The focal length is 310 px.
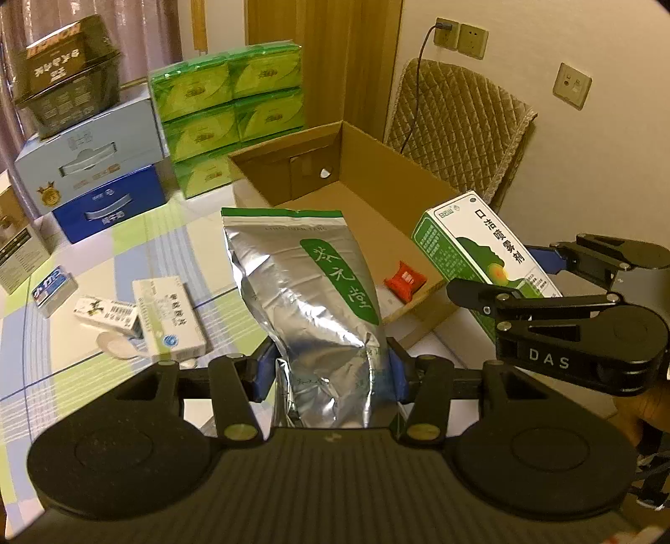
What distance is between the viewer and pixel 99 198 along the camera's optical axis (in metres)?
0.45

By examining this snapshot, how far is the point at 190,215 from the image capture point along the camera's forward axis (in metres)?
0.53

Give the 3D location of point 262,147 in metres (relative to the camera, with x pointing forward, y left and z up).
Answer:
(0.444, 0.107, 0.182)

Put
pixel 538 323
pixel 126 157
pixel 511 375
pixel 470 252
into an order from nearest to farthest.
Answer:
pixel 511 375 < pixel 538 323 < pixel 470 252 < pixel 126 157

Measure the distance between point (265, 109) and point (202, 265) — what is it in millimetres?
302

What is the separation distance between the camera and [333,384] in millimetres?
120

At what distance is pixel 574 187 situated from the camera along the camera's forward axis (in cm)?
59.8

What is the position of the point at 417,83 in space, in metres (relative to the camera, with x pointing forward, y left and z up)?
(0.780, -0.250, 0.541)

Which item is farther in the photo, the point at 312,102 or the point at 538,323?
the point at 312,102

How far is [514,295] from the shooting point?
0.492 ft

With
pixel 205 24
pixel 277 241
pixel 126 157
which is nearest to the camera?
pixel 277 241

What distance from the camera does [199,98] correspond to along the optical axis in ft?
1.43

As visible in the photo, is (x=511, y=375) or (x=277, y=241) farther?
(x=277, y=241)

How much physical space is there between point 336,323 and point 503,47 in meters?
0.85

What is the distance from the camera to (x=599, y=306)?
111 millimetres

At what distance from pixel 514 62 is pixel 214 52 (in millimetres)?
859

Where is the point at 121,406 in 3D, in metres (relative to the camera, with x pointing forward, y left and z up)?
(0.058, 0.052, -0.034)

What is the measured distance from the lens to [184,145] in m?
0.48

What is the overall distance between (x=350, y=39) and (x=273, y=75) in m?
0.43

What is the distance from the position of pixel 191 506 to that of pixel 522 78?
0.90 metres

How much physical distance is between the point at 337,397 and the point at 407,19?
105.8 cm

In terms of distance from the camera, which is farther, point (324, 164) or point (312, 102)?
point (312, 102)

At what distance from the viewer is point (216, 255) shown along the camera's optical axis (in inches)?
18.44
